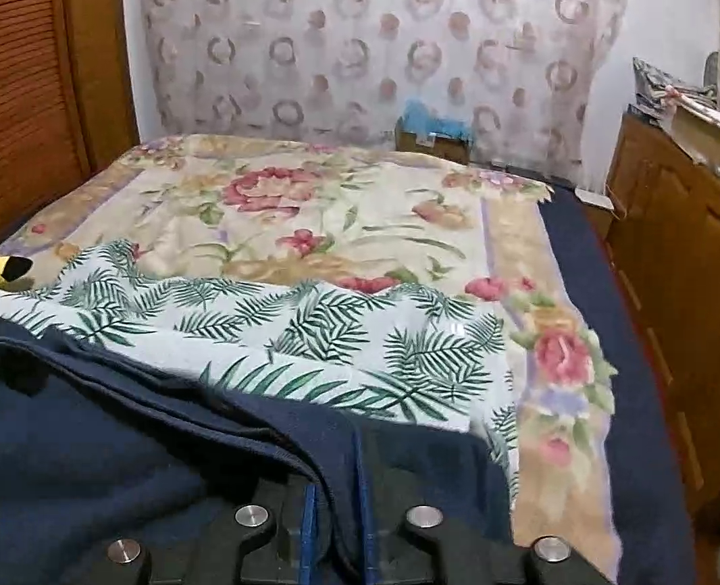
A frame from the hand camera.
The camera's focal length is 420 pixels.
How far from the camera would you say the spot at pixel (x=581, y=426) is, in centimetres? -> Approximately 53.8 cm.
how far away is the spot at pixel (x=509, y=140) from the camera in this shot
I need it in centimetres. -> Around 176.9 cm.
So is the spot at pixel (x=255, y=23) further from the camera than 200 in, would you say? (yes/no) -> no
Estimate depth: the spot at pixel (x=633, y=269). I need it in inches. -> About 57.2 in.
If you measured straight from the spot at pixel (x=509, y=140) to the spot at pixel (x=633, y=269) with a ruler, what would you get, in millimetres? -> Close to 793 mm.
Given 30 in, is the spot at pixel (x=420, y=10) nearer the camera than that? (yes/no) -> no
